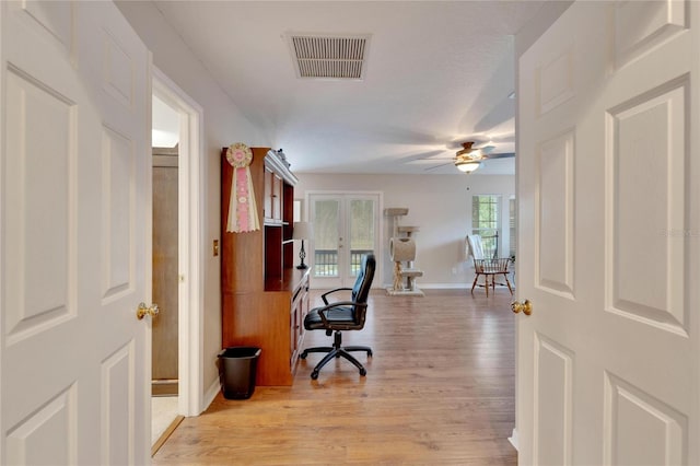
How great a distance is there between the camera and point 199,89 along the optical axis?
218 cm

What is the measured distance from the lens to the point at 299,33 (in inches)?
73.0

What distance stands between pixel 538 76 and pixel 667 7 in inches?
19.4

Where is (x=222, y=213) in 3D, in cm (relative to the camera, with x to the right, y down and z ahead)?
(-99, -15, 252)

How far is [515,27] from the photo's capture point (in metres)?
1.80

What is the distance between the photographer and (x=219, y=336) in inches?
98.7

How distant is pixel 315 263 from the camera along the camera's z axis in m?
6.64

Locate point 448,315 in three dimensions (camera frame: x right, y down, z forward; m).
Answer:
(1.43, 1.20, 4.70)

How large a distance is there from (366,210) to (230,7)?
517cm

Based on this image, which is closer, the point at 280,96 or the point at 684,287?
the point at 684,287

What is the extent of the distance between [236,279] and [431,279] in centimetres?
497

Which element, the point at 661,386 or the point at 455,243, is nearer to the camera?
the point at 661,386

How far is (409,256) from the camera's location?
6043 mm

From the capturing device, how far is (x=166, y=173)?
7.77 ft

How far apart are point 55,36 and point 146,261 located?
0.79 metres

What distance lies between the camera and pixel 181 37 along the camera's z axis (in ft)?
6.27

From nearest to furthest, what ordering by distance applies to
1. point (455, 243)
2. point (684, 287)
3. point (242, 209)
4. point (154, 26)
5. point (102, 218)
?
point (684, 287) → point (102, 218) → point (154, 26) → point (242, 209) → point (455, 243)

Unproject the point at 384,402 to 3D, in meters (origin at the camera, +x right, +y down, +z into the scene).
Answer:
(0.25, 1.23, 2.36)

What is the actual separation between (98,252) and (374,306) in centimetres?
449

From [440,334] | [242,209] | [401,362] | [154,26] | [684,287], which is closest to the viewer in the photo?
[684,287]

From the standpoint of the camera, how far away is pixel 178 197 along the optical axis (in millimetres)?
2219

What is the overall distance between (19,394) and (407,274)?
5.65 meters

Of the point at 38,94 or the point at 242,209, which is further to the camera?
the point at 242,209
